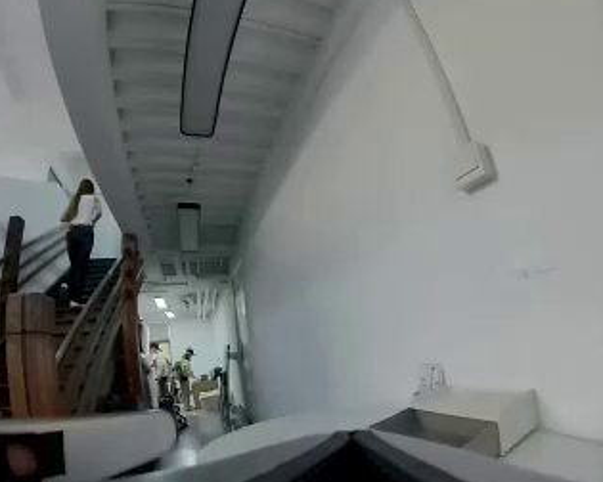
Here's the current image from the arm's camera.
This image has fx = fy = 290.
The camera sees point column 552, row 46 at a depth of 0.41 m.
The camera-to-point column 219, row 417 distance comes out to 3.75 m.
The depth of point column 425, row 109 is 0.76 m.
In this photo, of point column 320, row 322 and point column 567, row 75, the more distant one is point column 320, row 322.
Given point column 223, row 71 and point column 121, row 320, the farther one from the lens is point column 121, row 320.
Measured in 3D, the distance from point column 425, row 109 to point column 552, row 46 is 0.38 m.
